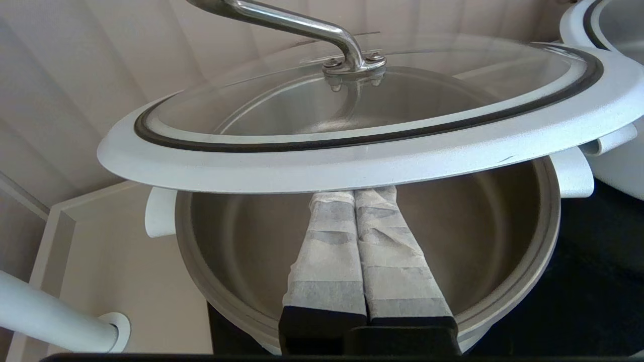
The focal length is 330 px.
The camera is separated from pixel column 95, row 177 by 47.2 centimetres.
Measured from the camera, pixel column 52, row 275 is 37.8 centimetres away.
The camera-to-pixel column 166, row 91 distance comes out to 43.6 centimetres.
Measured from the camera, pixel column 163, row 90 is 43.5 centimetres away.
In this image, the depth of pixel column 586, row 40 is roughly 32.0 centimetres.
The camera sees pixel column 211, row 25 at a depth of 41.2 centimetres.
